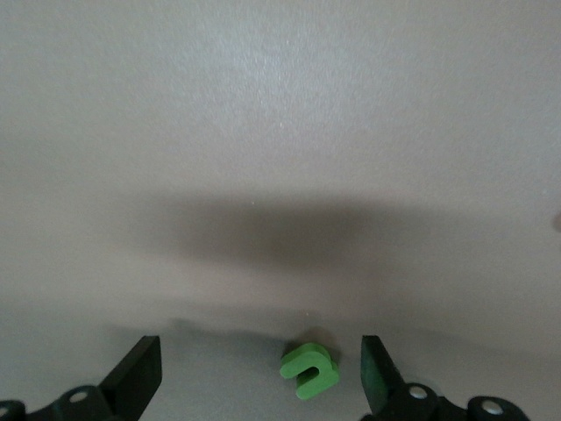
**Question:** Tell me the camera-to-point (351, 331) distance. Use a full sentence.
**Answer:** The distance between the lens and point (351, 331) is 6.7 inches.

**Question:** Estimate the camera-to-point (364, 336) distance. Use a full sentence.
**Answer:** Seen from the camera, point (364, 336) lies at a depth of 5.8 inches.

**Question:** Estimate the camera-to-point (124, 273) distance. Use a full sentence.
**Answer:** Seen from the camera, point (124, 273) lies at a depth of 6.6 inches.

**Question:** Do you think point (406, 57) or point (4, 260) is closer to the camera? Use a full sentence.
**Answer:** Looking at point (406, 57) and point (4, 260), the camera sits closer to point (406, 57).

